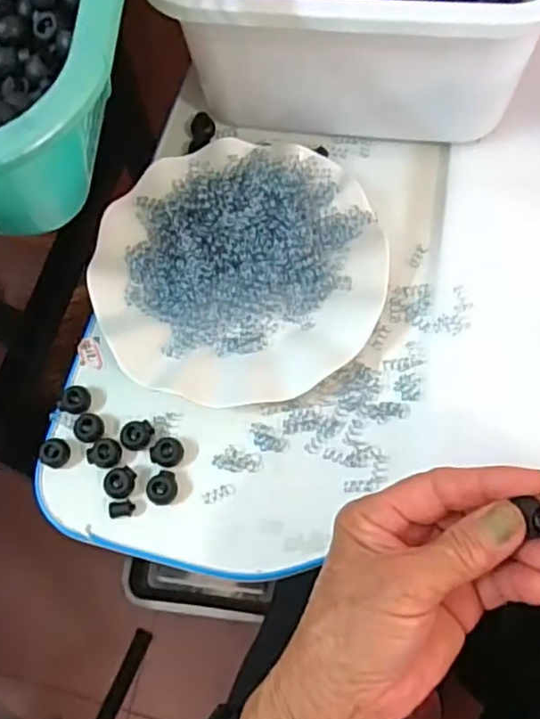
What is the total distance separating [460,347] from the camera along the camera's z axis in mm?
395

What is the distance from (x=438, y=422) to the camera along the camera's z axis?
38.7 centimetres

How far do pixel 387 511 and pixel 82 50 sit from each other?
0.753 feet

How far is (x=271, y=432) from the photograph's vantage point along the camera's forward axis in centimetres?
38.7

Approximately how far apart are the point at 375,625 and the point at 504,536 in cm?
6.5

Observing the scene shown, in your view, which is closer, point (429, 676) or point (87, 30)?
point (87, 30)

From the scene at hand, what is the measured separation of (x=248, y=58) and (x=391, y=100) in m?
0.10

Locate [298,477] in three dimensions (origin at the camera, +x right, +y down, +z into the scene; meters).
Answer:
(0.017, 0.070, 0.379)

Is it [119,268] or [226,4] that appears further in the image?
[119,268]

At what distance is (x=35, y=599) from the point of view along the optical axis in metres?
0.99

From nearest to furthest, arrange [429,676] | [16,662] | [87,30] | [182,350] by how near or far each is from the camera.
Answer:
[87,30]
[429,676]
[182,350]
[16,662]

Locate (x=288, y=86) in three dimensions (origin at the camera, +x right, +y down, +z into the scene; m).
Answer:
(0.012, -0.179, 0.425)

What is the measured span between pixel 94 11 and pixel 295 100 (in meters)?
0.21

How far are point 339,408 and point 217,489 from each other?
0.09m

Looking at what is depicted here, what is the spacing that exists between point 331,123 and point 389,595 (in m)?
0.32

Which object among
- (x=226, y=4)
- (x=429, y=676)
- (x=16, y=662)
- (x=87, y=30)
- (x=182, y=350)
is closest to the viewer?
(x=87, y=30)

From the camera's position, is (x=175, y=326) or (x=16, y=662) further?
(x=16, y=662)

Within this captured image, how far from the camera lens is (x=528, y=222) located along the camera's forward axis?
430 mm

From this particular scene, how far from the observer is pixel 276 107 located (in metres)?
0.44

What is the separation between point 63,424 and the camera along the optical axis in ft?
1.29

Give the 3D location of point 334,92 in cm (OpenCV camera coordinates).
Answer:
(4.2, -17.3, 41.9)

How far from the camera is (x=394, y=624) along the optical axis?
0.26 metres

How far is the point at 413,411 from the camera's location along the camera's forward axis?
39.1cm
